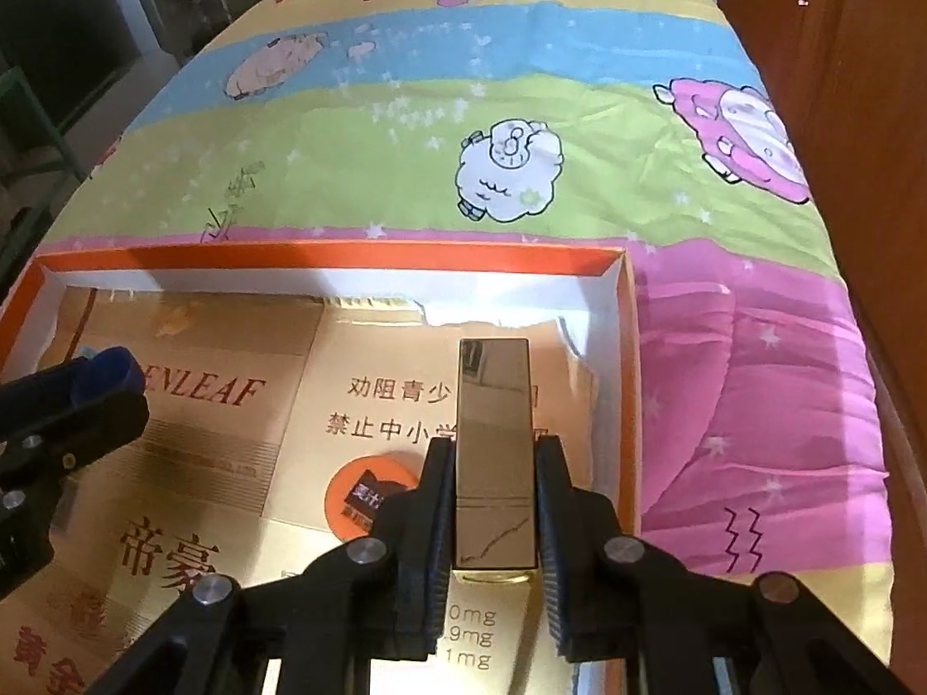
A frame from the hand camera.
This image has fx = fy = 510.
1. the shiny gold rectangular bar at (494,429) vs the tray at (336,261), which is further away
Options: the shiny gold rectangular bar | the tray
the tray
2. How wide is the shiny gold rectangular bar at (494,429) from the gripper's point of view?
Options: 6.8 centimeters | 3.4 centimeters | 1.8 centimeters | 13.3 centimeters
1.8 centimeters
